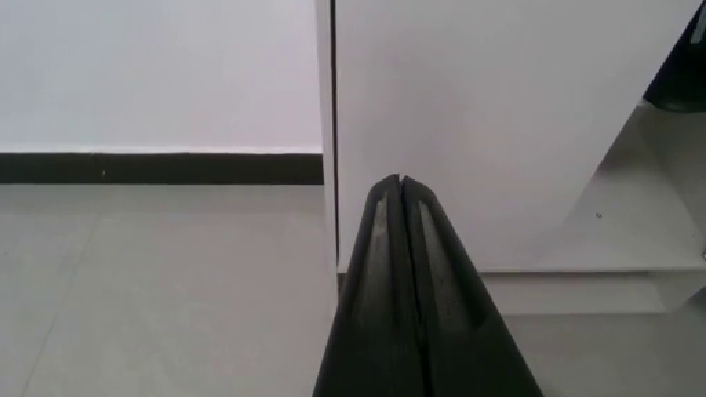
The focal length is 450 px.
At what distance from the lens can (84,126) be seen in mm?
729

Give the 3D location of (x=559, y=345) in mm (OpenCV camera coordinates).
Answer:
(314, 224, 667)

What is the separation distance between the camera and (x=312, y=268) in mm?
726

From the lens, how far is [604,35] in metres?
0.32

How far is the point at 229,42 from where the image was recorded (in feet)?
2.06

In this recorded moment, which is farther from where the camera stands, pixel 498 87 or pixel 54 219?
pixel 54 219

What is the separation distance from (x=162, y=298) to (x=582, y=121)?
0.62 meters

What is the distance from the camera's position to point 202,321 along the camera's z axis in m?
0.67

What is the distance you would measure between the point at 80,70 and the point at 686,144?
0.89m

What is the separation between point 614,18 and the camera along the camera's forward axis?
0.31 meters

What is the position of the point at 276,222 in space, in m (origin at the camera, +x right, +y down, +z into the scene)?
(-0.132, 0.042, 0.774)

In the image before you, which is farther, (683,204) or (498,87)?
(683,204)

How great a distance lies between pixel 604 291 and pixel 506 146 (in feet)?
1.48

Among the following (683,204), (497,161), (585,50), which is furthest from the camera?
(683,204)

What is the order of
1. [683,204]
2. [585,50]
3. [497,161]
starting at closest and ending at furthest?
1. [585,50]
2. [497,161]
3. [683,204]

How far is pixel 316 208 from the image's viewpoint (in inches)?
31.12

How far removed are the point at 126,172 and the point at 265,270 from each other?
1.009 feet

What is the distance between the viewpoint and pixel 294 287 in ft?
2.31

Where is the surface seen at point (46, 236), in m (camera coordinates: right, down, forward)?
(-0.510, 0.063, 0.749)

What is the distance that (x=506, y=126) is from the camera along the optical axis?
384 mm

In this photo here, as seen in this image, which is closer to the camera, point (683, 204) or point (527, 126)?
point (527, 126)

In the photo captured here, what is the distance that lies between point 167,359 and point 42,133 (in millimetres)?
425

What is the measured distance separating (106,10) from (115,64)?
0.08 m
